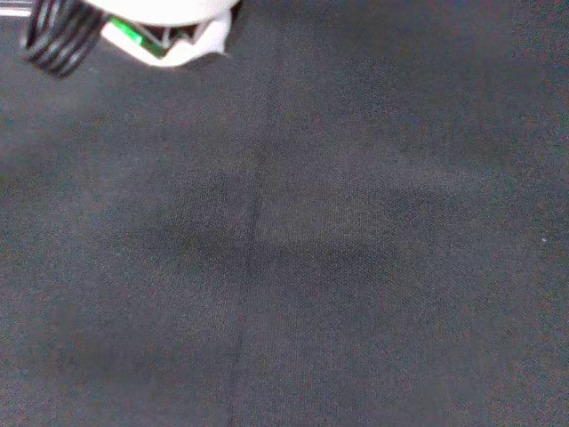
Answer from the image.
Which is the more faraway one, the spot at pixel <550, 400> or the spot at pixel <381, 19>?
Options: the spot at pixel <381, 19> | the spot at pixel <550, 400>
the spot at pixel <381, 19>

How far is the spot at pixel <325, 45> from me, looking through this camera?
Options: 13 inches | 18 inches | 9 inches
9 inches

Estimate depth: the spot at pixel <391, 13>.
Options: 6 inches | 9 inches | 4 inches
9 inches

